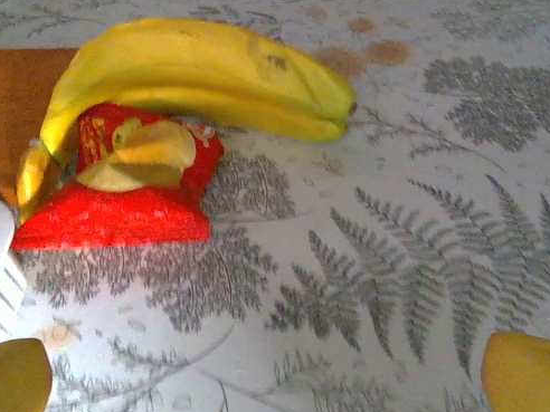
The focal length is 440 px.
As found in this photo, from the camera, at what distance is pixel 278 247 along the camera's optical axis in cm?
21.1

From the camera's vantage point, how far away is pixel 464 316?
0.19 meters

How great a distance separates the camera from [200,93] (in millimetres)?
233

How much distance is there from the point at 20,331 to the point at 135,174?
0.08 m

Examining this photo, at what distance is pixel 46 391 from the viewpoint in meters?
0.09

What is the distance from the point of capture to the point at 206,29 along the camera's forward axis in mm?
210

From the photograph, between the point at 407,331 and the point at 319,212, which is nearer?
the point at 407,331

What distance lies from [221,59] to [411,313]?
0.15 metres

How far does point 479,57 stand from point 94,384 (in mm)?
307

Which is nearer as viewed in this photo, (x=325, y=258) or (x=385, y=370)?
(x=385, y=370)

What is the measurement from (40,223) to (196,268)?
0.07m

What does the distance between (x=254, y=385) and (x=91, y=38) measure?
27.9cm

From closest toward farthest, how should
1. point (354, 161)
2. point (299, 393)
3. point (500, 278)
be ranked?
point (299, 393) → point (500, 278) → point (354, 161)

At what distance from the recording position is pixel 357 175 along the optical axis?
9.38 inches

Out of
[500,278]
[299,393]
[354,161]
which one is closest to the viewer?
[299,393]

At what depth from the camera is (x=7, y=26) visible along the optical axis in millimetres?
332

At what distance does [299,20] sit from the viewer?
33.4cm

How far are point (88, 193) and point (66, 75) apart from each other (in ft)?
0.22

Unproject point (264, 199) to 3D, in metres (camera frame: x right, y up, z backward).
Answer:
(-0.006, 0.004, -0.229)

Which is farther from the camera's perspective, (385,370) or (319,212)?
(319,212)

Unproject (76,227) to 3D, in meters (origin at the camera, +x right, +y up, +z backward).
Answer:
(-0.084, -0.009, -0.182)

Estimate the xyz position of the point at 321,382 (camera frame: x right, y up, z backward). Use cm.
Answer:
(1.8, -6.9, -17.4)

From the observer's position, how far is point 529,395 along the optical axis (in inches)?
3.23
